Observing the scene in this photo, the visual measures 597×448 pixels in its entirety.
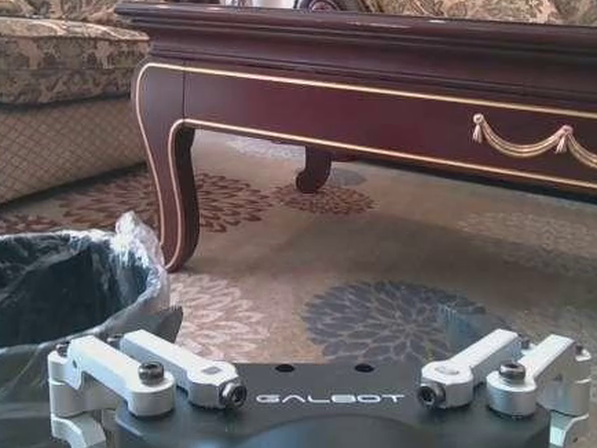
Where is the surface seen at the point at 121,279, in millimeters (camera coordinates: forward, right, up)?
(521, -171, -54)

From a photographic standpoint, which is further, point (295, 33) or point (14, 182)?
point (14, 182)

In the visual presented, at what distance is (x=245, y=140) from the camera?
232.2 cm

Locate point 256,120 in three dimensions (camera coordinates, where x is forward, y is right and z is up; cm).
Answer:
(89.9, -7.1, 17.6)

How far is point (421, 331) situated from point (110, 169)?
1.048 m

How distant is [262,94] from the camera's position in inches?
34.62

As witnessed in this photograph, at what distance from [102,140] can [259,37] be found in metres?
0.827

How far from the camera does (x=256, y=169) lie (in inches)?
74.22

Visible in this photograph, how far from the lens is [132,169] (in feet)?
5.717

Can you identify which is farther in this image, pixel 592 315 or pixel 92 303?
pixel 592 315

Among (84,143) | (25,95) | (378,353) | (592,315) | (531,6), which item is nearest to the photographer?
(378,353)

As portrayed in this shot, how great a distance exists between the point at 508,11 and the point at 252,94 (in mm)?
1563

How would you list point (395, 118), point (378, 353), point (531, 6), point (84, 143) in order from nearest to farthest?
point (395, 118)
point (378, 353)
point (84, 143)
point (531, 6)

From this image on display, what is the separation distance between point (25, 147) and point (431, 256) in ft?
3.289

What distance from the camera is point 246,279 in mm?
1084

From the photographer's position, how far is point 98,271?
0.532 meters

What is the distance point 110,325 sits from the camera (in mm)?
404

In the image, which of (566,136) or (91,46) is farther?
(91,46)

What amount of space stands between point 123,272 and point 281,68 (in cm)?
46.6

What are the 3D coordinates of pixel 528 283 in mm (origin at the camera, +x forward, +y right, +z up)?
(1168, 491, -127)

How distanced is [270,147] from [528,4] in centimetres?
116.1

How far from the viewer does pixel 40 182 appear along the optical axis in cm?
134.2

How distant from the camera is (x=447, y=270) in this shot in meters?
1.206
